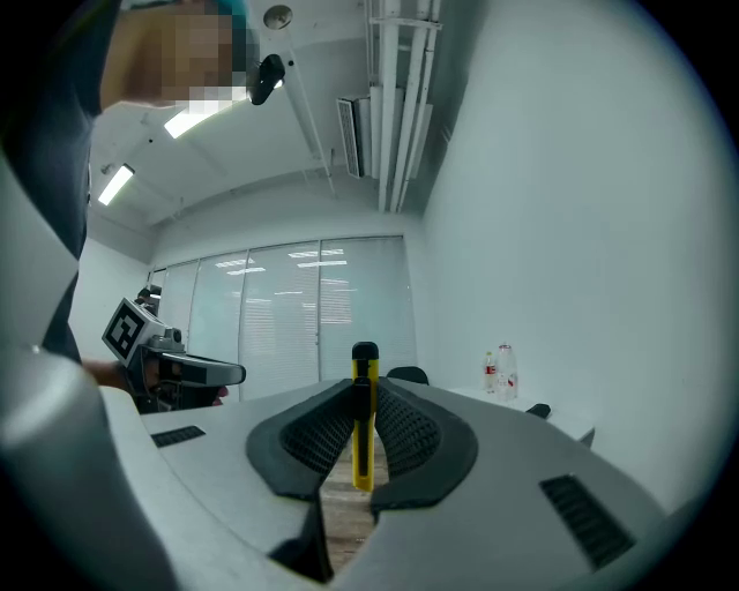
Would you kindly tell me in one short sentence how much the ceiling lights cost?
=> Sorry, I can't tell the price of the lights from the photo.
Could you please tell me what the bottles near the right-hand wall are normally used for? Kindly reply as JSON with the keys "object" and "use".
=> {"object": "bottle", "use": "holding drinks"}
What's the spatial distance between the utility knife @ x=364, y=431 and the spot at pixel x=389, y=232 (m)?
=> The 3D distance between the utility knife @ x=364, y=431 and the spot at pixel x=389, y=232 comes to 2.4 m.
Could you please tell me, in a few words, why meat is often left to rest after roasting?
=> To help it keep its juices
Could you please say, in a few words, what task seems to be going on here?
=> Gripping a yellow utility knife
